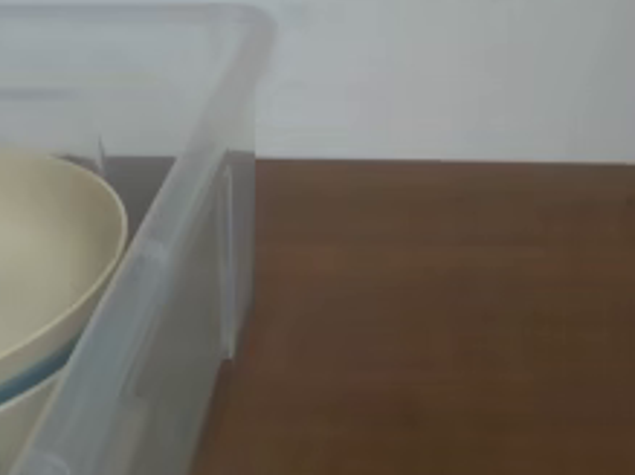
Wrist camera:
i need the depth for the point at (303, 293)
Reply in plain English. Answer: The depth at the point at (303, 293) is 477 millimetres.
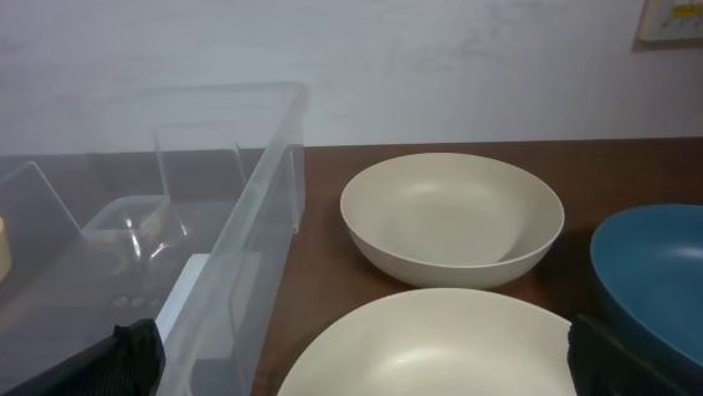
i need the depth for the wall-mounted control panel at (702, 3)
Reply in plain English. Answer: The depth at the wall-mounted control panel at (702, 3) is 490 millimetres.
